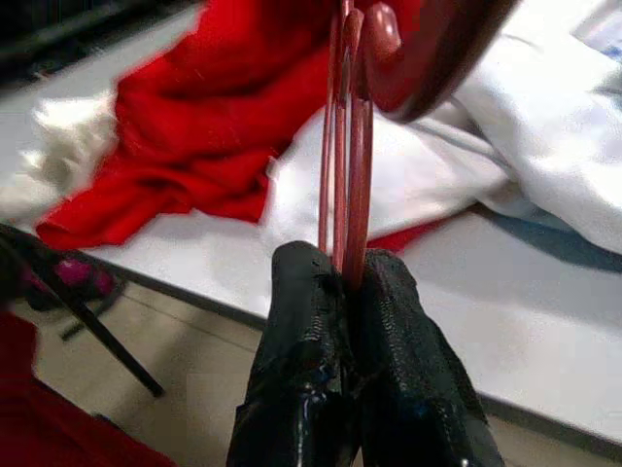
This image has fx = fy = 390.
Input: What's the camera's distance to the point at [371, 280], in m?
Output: The camera is 0.075m from the point at [371, 280].
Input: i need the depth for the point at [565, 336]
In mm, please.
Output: The point at [565, 336] sits about 169mm away.
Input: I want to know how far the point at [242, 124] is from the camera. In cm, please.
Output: It's 24.4cm away.
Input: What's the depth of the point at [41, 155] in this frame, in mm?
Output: Roughly 338mm from the viewpoint.
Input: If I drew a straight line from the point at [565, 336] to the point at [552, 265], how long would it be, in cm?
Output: I get 4.0cm.
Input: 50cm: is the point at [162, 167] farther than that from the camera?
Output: nope
